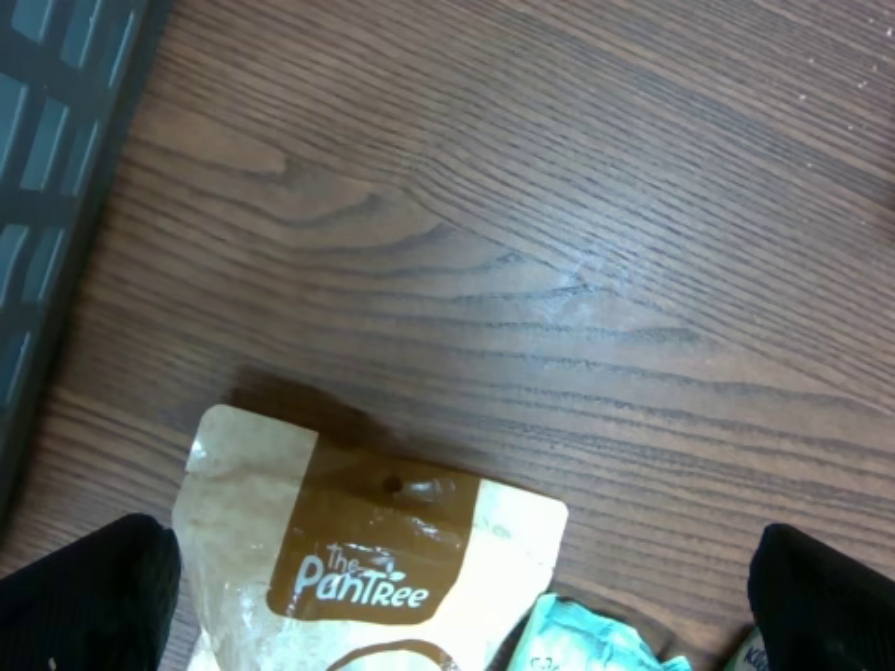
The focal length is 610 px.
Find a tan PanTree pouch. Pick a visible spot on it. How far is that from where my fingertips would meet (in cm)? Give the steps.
Where the fingertips would meet: pixel (451, 550), depth ~ 9.5 cm
Tan PanTree pouch: pixel (370, 558), depth ~ 22.7 cm
Ahead = object depth - fingertip depth = 22.7 - 9.5 = 13.2 cm
Right of the fingertips ~ -3.2 cm
Down from the fingertips ~ 5.0 cm
Distance = sqrt(ahead**2 + right**2 + down**2) = sqrt(13.2**2 + (-3.2)**2 + 5.0**2) = 14.5 cm
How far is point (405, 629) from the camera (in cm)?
23.9
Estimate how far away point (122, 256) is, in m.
0.24
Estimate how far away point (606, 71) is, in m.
0.25
